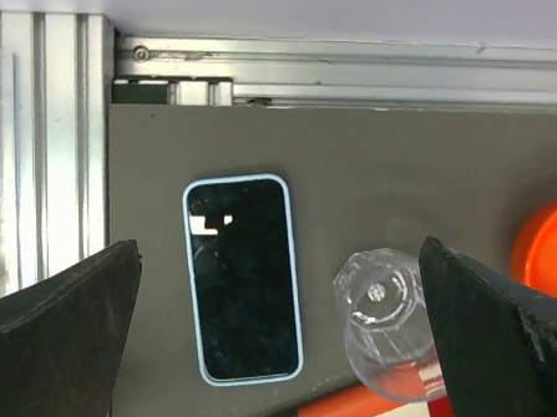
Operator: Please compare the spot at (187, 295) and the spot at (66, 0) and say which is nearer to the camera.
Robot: The spot at (66, 0)
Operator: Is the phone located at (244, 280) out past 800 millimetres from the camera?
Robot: Nope
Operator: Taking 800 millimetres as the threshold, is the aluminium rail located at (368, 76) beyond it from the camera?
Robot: Nope
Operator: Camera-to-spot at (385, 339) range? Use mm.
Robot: 364 millimetres
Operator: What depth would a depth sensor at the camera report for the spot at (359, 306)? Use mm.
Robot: 364 millimetres
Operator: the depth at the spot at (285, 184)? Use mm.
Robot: 350 millimetres
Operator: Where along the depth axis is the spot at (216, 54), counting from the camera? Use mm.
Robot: 376 millimetres
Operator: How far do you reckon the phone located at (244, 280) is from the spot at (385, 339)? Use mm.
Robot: 113 millimetres
